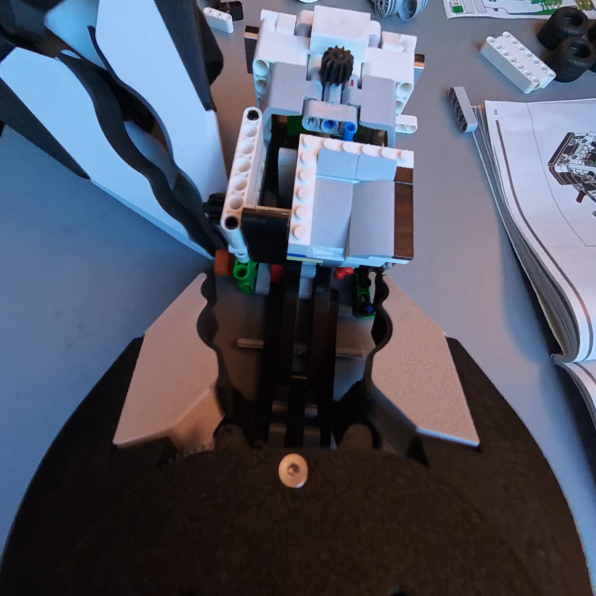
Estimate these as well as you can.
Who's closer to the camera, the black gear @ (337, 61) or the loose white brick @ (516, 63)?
black gear
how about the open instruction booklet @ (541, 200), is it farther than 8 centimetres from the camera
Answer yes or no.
yes
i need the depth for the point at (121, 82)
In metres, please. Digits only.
0.10
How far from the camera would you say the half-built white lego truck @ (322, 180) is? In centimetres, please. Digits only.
10
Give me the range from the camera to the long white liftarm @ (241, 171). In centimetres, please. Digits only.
10
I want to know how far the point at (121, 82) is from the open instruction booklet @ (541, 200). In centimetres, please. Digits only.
25
